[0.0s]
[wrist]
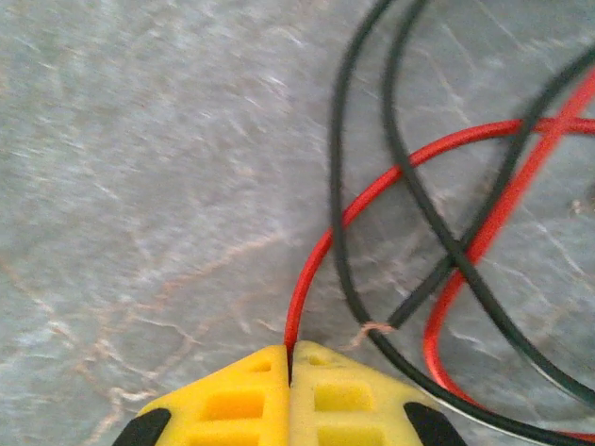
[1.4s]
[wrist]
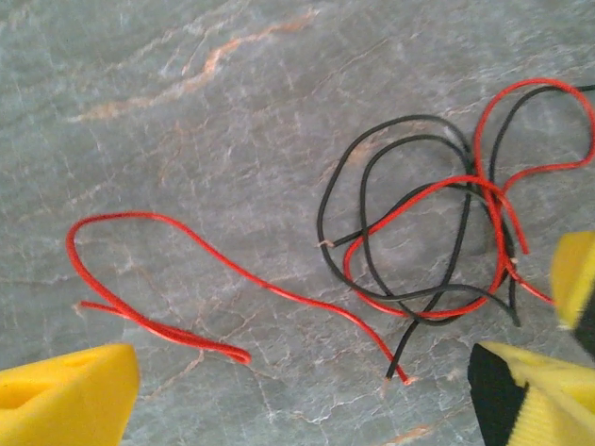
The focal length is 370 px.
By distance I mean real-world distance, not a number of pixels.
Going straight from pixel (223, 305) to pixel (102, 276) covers 7.4 cm.
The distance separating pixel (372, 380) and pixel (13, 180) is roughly 24.8 cm.
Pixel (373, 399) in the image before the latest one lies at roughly 6.9 cm from the camera.
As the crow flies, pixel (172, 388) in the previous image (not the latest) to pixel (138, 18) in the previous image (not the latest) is 10.6 cm.
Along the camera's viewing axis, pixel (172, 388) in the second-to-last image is 10.4 cm out.
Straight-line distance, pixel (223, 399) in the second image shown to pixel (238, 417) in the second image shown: 1.3 cm.
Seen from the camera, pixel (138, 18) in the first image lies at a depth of 10.6 cm.
